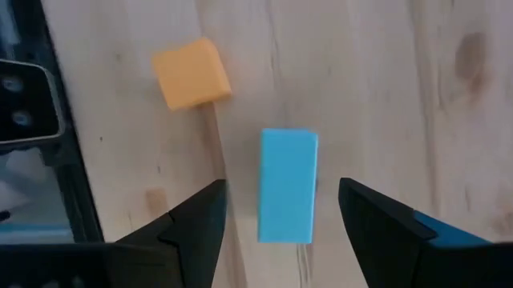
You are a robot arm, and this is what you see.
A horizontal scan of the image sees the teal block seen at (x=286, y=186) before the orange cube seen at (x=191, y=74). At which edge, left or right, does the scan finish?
left
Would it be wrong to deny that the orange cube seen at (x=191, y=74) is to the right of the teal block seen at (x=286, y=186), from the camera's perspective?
no
